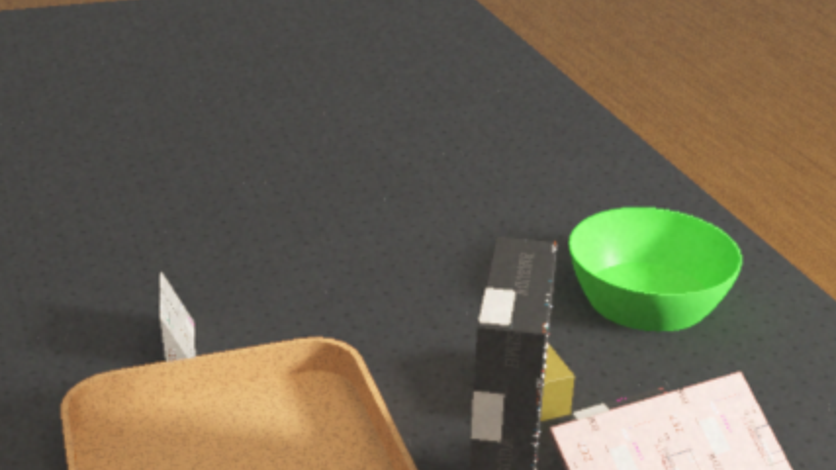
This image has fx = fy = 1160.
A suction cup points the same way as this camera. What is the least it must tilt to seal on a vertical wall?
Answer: 30°
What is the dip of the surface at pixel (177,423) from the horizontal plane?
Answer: 0°
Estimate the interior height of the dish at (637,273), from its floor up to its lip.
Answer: 5 cm
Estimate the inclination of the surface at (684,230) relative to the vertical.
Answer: 17°
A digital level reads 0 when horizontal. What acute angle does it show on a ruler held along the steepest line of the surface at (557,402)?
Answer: 90°
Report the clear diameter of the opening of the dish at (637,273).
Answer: 15 cm
